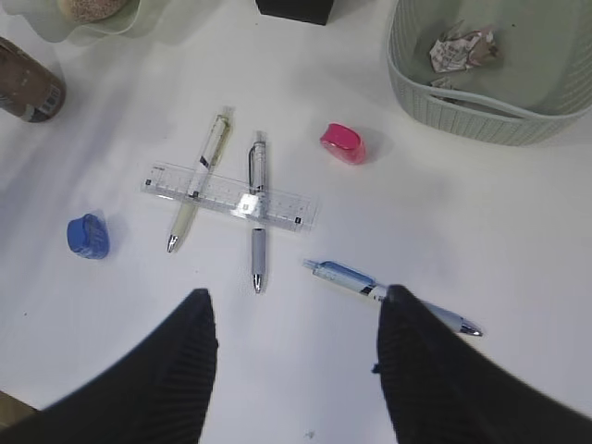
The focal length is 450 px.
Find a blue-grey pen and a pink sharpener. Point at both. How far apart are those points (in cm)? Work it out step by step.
Blue-grey pen: at (331, 272), depth: about 37.9 cm
Pink sharpener: at (342, 141), depth: about 37.8 cm
Gap across the image: about 11.0 cm
Depth gap = 37.9 - 37.8 = 0.1 cm
Straight-line distance = sqrt(gap across the image^2 + depth gap^2) = sqrt(11.0^2 + 0.1^2) = 11.0 cm
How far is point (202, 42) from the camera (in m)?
0.471
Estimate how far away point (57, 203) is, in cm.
45.7
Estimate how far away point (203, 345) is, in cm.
10.5
